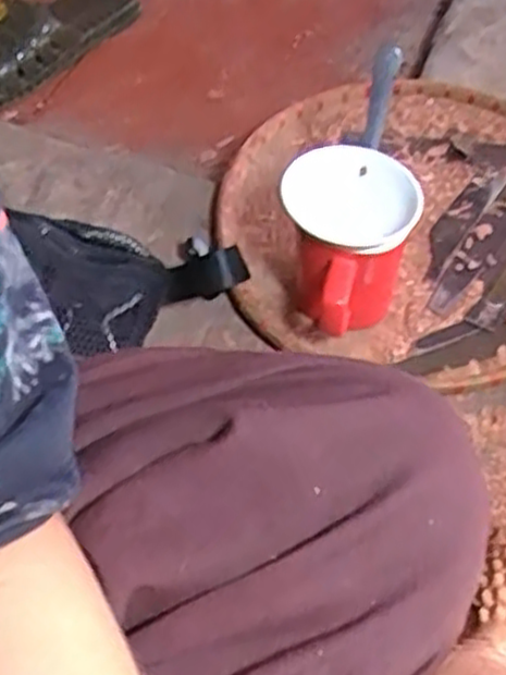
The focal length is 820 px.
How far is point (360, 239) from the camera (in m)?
0.51
